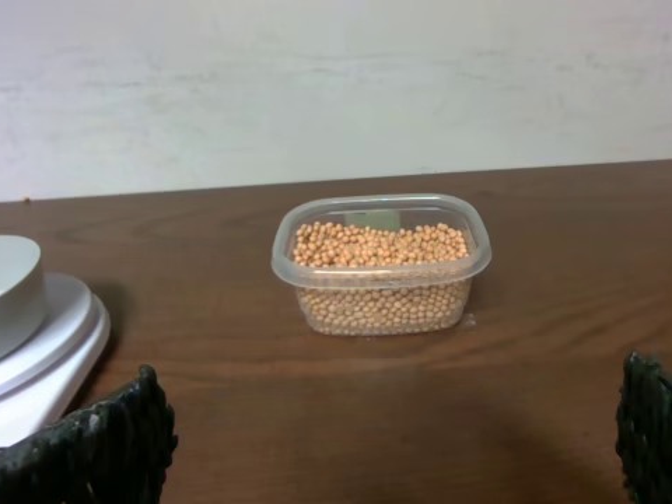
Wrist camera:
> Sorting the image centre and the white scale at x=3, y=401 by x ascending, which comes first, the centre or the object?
The object.
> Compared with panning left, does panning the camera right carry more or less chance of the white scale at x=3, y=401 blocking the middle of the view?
Less.
